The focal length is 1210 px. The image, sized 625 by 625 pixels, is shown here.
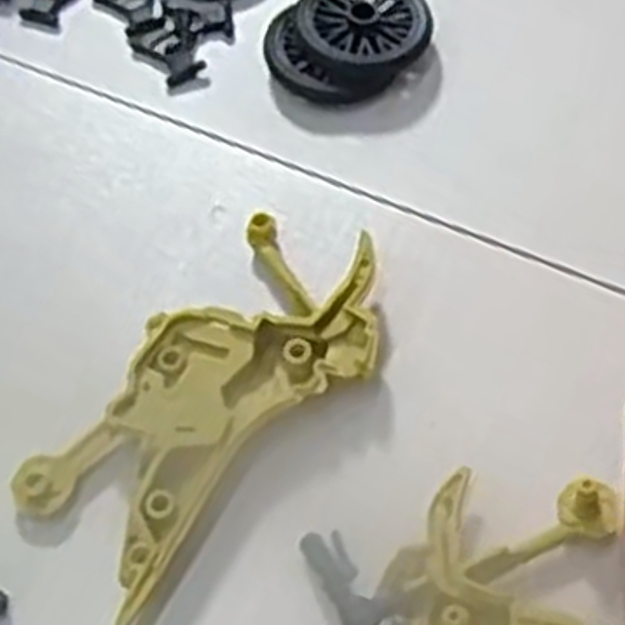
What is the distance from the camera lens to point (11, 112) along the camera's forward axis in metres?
0.346

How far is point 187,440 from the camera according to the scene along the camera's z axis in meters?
0.281

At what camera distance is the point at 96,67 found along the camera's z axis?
0.351 m

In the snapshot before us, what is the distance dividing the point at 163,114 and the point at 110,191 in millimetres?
27

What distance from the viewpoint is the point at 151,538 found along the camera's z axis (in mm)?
271

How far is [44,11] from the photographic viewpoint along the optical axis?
1.189 feet

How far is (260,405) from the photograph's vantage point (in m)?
0.283

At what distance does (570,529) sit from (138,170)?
0.153 metres

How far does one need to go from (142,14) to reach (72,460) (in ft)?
0.462

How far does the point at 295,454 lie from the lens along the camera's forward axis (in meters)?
0.287

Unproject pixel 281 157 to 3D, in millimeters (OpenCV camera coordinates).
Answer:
(-8, -43, 332)

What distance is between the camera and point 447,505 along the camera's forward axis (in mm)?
271

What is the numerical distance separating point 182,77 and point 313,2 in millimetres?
43

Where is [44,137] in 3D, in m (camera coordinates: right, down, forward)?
(-0.075, -0.049, 0.343)

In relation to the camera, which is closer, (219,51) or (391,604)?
(391,604)

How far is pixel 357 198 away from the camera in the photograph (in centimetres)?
32.2

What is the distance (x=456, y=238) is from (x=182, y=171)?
0.078 meters

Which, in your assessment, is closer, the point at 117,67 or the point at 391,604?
the point at 391,604

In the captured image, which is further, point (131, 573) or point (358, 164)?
point (358, 164)

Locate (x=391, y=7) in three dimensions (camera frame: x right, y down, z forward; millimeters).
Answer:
(23, -87, 341)

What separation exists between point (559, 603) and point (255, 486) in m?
0.074
